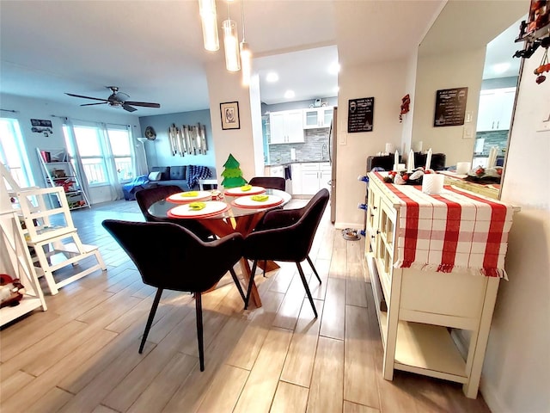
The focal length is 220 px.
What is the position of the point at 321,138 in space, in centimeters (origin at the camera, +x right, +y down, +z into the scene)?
(115, -168, 544)

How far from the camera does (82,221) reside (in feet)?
13.6

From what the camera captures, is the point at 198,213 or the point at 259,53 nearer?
the point at 198,213

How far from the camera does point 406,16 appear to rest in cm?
173

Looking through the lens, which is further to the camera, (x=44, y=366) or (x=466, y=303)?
(x=44, y=366)

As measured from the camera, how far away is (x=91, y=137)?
5.89 metres

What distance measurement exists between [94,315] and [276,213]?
60.3 inches

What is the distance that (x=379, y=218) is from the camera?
134cm

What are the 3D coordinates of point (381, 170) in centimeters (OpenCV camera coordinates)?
(106, -35, 220)

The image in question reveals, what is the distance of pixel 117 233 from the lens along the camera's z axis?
1.04 meters

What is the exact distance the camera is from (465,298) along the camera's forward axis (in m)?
0.90

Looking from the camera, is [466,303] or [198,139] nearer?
[466,303]

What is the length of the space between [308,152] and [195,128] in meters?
3.51

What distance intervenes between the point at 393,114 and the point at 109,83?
4.63 metres

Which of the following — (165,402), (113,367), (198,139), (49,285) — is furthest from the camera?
(198,139)

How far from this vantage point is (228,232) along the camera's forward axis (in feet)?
5.50

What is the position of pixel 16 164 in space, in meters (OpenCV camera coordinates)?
(-5.29, -0.85, 4.54)

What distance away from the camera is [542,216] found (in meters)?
0.73

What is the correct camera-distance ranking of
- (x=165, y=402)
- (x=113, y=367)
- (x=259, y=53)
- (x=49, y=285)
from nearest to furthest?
1. (x=165, y=402)
2. (x=113, y=367)
3. (x=49, y=285)
4. (x=259, y=53)

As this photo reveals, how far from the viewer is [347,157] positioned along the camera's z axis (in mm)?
2963

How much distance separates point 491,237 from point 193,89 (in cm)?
493

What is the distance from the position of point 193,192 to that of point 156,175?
5.43 metres

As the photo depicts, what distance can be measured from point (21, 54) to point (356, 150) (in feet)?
14.1
